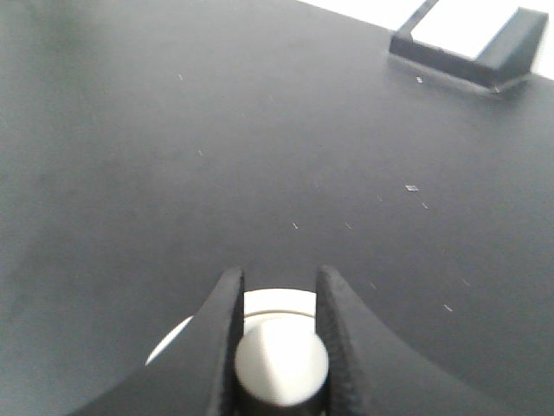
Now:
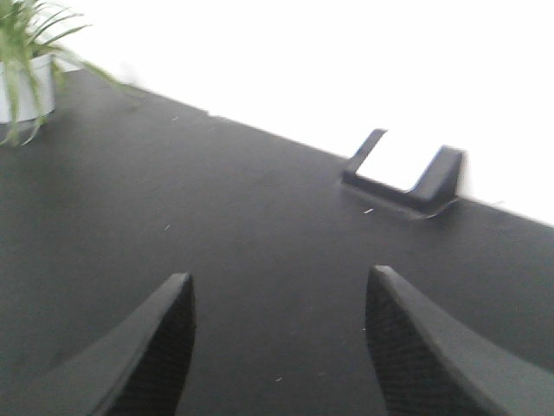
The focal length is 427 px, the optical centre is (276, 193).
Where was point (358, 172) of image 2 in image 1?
[412, 35]
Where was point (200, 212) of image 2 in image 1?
[219, 67]
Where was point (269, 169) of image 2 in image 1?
[304, 35]
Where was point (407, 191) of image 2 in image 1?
[471, 59]
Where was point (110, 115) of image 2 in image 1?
out of view
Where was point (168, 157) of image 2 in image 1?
[189, 16]
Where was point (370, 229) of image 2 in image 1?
[419, 97]
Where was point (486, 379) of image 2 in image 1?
on the gripper
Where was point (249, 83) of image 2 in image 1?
out of view
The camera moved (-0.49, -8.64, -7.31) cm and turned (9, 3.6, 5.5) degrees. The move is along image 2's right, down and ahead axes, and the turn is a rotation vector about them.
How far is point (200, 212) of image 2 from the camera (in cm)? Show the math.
Same point in image 1: (219, 67)
Lens distortion: small
Without the rotation = (219, 67) rotated by (-9, -3.6, -5.5) degrees = (185, 143)
Parallax in y = 143 − 212 = -69 px
Pixels from centre = 143 − 193 = -50 px
Depth = (focal length × move down − pixels from centre × move ahead) / parallax = (427 × (-8.64) − (-50) × (-7.31)) / (-69) = (-3689.28 − 365.5) / (-69) = -4054.78 / (-69) = 58.8 cm
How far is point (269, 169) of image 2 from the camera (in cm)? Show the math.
Same point in image 1: (304, 35)
Lens distortion: small
Without the rotation = (304, 35) rotated by (-9, -3.6, -5.5) degrees = (265, 107)
Parallax in y = 107 − 169 = -62 px
Pixels from centre = 107 − 193 = -86 px
Depth = (focal length × move down − pixels from centre × move ahead) / parallax = (427 × (-8.64) − (-86) × (-7.31)) / (-62) = (-3689.28 − 628.66) / (-62) = -4317.94 / (-62) = 69.6 cm
